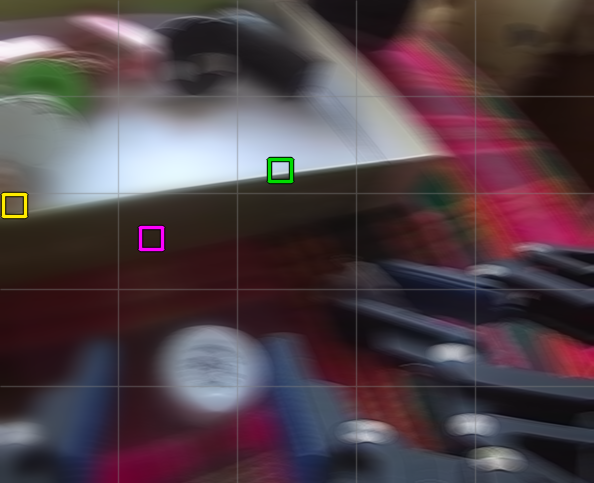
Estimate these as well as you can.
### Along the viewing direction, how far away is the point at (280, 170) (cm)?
Its depth is about 20.8 cm.

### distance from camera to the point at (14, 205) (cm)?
12.0 cm from the camera.

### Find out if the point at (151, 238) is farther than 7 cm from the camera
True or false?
true

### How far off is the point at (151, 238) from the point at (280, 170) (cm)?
~8.7 cm

